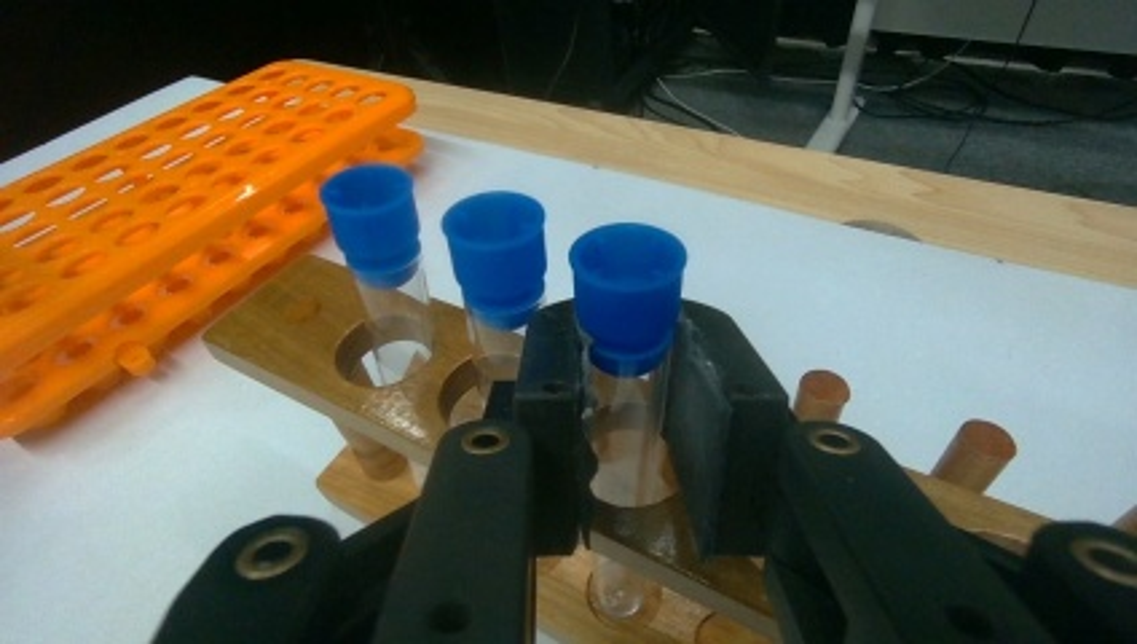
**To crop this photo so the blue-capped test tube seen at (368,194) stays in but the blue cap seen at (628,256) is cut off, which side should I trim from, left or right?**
Right

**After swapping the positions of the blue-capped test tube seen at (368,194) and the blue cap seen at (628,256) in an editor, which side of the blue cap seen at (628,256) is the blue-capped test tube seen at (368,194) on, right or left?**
Right

